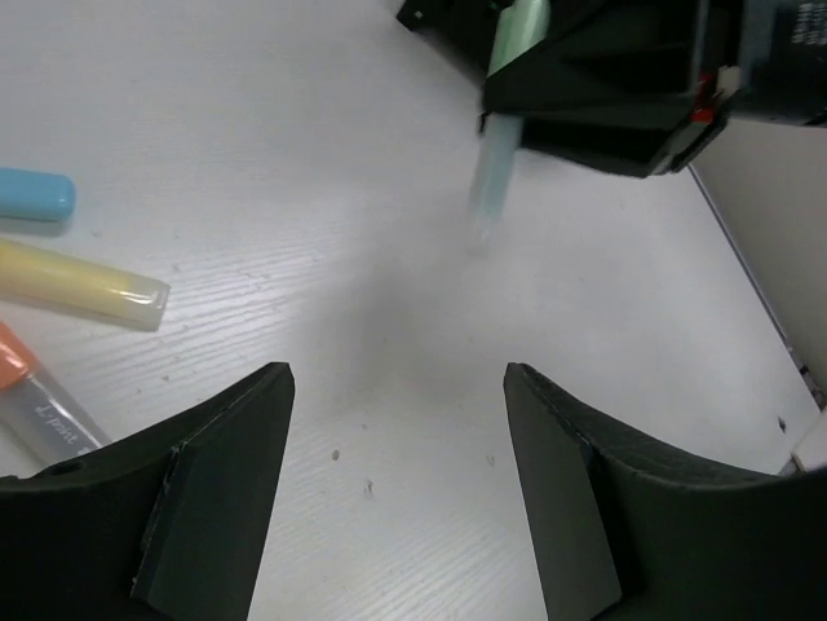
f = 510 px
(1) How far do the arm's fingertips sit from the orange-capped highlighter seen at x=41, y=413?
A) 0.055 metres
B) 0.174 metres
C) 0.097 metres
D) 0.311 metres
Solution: B
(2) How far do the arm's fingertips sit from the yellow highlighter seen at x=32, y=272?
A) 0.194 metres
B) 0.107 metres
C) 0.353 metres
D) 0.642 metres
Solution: A
